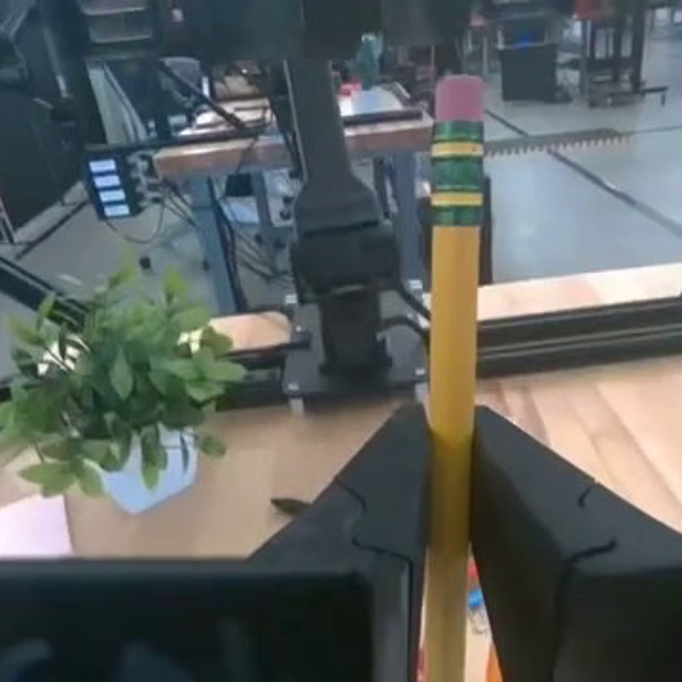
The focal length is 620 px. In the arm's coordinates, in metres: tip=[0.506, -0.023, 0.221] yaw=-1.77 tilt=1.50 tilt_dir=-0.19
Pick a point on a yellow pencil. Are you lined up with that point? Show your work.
Yellow pencil: at (448, 285)
Going straight down, the gripper lands at: (449, 444)
Gap right in the image: about 0.002 m
Gap up in the image: about 0.001 m
Image right, in the arm's axes = (cos(yaw), sin(yaw)) = (cos(-1.77), sin(-1.77)) = (-0.198, -0.980)
Image up, in the arm's axes = (-sin(yaw), cos(yaw)) = (0.980, -0.198)
Move = gap right * image right + gap up * image up = 0.002 * (-0.198, -0.980) + 0.001 * (0.980, -0.198) = (0.001, -0.002) m
Target = tip + move = (0.506, -0.023) + (0.001, -0.002) = (0.507, -0.025) m
Length of the move = sqrt(0.001^2 + (-0.002)^2) = 0.002 m
Lined up (within 0.02 m)? 0.002 < 0.02, so yes
